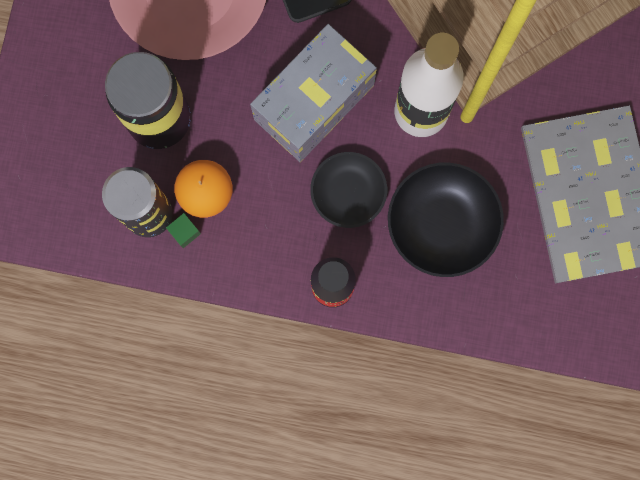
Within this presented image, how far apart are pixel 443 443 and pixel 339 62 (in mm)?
1025

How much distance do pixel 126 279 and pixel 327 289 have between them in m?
0.244

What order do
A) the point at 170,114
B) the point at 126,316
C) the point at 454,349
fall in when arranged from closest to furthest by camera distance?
the point at 170,114, the point at 454,349, the point at 126,316

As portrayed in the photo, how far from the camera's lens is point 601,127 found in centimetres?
126.4

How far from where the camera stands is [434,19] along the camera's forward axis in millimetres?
1280

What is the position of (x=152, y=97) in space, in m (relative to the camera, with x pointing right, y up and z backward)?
(-0.164, 0.139, -1.134)

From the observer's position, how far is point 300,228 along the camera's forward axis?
1263 millimetres

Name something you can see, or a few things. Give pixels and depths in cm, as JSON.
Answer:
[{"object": "jar", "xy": [147, 100], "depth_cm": 113.3}, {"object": "cube", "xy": [183, 230], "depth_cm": 123.8}]

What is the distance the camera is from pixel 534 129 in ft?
4.148

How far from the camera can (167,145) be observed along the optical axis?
126.0 centimetres

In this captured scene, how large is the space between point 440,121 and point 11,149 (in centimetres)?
47.0

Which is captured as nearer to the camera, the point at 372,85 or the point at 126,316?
the point at 372,85

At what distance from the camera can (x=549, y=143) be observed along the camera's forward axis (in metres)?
1.262

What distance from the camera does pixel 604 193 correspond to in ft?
4.116

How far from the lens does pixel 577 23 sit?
4.193ft

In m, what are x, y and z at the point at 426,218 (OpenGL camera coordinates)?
(0.116, 0.023, -1.259)

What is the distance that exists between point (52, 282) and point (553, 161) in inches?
44.38

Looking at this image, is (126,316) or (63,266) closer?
(63,266)
